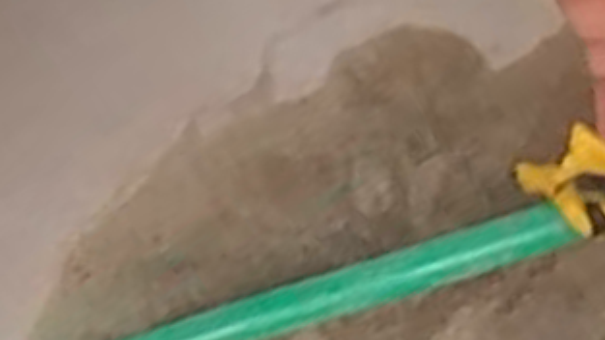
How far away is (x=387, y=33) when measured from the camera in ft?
1.836

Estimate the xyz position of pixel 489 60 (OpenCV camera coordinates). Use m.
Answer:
(0.079, -0.046, 0.558)

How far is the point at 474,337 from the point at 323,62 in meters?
0.130

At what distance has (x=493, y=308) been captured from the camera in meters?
0.533

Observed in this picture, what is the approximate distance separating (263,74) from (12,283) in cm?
13.2

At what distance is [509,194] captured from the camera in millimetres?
544

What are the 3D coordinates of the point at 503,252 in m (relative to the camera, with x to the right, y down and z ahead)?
(0.071, 0.029, 0.466)

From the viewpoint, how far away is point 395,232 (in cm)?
54.0

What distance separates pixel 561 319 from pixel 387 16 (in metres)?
0.145

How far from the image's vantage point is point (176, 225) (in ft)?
1.787

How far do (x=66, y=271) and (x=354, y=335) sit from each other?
118 millimetres

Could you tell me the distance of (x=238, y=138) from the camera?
0.553m

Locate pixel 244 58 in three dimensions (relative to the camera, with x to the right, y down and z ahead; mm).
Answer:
(-24, -46, 561)

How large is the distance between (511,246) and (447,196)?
81mm

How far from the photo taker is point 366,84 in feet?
1.821

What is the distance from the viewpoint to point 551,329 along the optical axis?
52.9cm

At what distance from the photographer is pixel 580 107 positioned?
55.4cm

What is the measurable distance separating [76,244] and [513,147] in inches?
7.18
